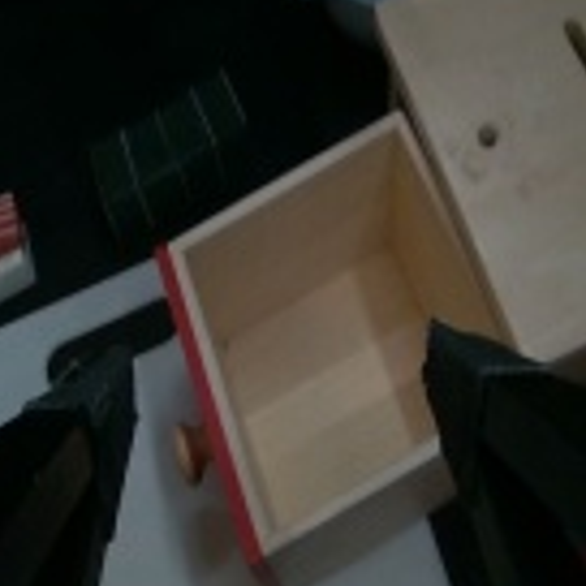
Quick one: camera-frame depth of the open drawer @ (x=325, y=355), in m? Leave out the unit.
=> 0.373
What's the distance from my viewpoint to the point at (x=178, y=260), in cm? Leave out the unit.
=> 30.5
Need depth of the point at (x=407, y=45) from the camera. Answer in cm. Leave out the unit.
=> 31.5
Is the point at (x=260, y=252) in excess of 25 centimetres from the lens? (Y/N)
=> Y
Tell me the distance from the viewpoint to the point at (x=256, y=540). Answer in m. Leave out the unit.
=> 0.254
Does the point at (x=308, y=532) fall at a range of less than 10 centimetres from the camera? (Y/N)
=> N
